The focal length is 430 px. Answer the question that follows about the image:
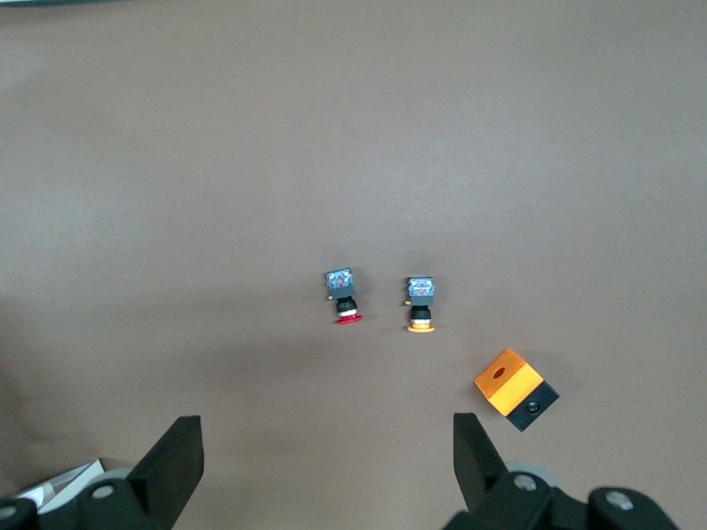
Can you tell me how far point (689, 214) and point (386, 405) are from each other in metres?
0.516

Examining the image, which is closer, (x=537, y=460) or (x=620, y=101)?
(x=620, y=101)

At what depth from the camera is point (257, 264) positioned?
0.625 metres

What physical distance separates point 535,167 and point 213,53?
0.480m

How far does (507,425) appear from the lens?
640 mm

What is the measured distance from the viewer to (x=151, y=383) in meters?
0.645

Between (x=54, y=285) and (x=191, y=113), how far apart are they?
33.0cm

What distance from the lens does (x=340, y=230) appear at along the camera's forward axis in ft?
2.024

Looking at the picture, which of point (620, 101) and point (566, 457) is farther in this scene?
point (566, 457)

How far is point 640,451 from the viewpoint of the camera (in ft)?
2.094

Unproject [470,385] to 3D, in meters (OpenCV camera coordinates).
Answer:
(0.170, 0.178, 0.635)

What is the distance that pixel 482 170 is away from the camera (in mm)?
604

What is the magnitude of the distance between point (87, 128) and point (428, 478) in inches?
28.49

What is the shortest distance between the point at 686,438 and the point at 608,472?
0.125 meters

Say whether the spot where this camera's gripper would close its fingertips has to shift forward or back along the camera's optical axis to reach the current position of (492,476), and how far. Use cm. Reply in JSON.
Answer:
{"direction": "back", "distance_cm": 5.0}

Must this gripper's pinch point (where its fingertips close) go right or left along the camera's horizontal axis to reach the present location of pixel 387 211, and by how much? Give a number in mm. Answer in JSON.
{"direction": "right", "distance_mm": 55}

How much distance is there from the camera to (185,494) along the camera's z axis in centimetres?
13.4

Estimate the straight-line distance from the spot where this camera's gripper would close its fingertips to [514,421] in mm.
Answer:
476

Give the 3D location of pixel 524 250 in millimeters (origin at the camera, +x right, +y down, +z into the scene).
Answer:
(241, -24, 613)

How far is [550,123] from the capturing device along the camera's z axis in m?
0.595

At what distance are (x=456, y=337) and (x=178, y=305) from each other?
41.5cm

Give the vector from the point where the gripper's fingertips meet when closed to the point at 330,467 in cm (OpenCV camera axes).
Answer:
(-2.8, 24.9, 48.9)

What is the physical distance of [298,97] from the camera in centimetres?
59.9

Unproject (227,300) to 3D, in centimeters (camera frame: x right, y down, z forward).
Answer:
(-19.1, 5.0, 63.1)

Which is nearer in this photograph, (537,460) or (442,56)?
(442,56)
